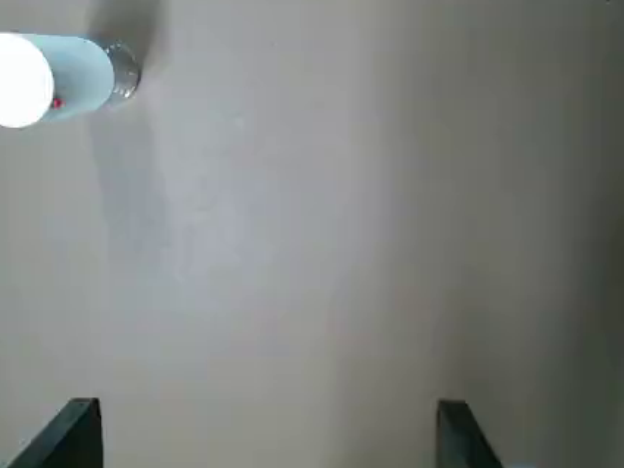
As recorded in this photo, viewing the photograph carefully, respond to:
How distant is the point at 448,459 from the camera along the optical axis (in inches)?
5.40

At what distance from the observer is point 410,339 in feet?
1.99

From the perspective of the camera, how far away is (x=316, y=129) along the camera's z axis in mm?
541

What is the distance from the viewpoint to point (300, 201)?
0.56 m

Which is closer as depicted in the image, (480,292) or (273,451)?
(480,292)

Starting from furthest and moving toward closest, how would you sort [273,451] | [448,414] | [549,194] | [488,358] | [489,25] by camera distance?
[273,451]
[488,358]
[549,194]
[489,25]
[448,414]

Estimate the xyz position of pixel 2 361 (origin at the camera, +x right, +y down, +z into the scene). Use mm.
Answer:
(-342, 141, 622)

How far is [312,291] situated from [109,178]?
233mm

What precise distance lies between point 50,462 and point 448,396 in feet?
1.86

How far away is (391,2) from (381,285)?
0.27m

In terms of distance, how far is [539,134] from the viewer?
1.770 feet

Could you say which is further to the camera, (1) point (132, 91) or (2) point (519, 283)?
(2) point (519, 283)

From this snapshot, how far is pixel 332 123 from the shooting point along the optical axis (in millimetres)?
539

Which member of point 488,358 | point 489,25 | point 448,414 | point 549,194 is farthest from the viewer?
point 488,358

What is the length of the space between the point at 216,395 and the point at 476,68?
433 mm

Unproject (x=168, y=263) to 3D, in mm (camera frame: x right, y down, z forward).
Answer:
(-148, 30, 585)

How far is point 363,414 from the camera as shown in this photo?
0.64m

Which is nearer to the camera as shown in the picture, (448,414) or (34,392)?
(448,414)

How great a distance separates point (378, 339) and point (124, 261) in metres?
0.28

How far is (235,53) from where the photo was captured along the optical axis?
521mm

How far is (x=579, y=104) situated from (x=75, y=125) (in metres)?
0.48

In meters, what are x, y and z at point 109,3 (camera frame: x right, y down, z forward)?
(-0.184, -0.210, 0.509)

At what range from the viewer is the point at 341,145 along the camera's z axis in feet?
1.79
